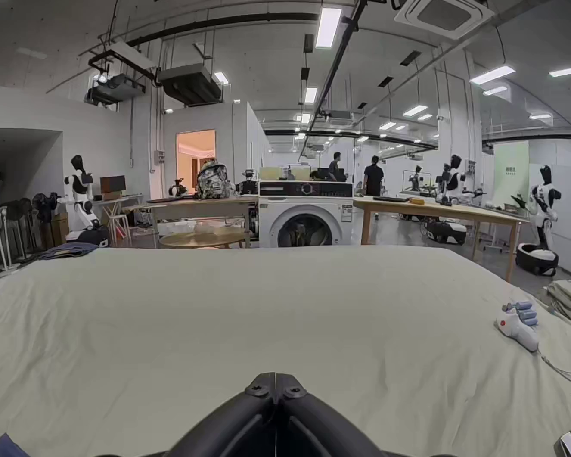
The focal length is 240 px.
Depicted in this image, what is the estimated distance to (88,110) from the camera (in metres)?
3.98

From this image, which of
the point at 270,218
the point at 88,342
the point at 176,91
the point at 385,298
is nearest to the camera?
the point at 88,342

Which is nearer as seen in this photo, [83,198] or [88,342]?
[88,342]

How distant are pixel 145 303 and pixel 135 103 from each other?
6.80 metres

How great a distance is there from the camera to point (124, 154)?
17.456 ft

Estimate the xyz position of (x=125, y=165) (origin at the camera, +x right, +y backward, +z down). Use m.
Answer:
(-4.061, -5.371, -1.777)

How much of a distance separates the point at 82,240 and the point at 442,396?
4153 mm

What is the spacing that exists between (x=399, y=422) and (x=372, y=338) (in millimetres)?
187

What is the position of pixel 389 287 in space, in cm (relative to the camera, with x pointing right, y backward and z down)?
(28.6, -61.8, 15.2)

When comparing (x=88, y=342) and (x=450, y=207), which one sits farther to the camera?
(x=450, y=207)

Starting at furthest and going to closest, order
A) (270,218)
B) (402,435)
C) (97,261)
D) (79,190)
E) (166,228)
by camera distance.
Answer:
(79,190) → (166,228) → (270,218) → (97,261) → (402,435)

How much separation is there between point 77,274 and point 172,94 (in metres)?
5.71

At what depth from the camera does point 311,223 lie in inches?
61.94

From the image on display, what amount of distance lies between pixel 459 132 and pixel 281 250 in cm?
686.9

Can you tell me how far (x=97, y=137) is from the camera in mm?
4347

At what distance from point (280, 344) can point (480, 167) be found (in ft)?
24.05

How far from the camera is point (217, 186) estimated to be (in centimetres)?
168.1

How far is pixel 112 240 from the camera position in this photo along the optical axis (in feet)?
11.78

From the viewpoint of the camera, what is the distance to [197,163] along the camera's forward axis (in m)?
6.63

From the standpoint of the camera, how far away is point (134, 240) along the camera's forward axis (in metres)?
3.83

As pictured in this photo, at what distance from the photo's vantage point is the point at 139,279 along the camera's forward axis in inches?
25.59

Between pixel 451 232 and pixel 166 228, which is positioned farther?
pixel 451 232

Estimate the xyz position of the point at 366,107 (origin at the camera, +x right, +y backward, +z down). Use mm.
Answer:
(2935, -8075, -4504)
